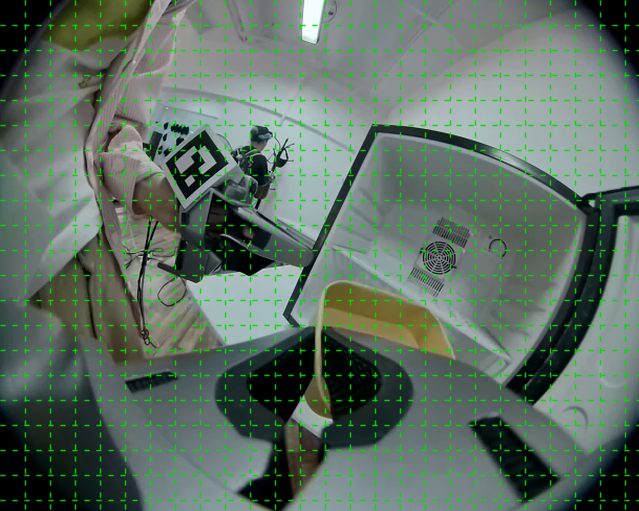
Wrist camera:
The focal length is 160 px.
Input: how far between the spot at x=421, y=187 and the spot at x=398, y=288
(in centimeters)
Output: Straight line: 27.5 cm.
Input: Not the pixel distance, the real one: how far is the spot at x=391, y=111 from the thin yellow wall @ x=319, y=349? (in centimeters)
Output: Roughly 312.4 cm in a straight line.
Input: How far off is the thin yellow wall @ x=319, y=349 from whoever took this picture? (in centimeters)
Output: Close to 9.9 cm.
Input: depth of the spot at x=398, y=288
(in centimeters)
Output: About 22.3 cm from the camera.
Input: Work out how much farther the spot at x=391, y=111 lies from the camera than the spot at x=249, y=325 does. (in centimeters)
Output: Roughly 152.2 cm.
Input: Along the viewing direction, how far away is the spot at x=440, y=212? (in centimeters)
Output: I'd say 33.8 cm.
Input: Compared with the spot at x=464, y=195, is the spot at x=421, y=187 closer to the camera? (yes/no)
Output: No
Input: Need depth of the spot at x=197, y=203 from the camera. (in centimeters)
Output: Somewhere near 11.7 cm.
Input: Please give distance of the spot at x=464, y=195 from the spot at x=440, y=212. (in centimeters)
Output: It's about 9.2 cm.
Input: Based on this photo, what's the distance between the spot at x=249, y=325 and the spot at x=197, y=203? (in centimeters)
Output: It comes to 27.9 cm.
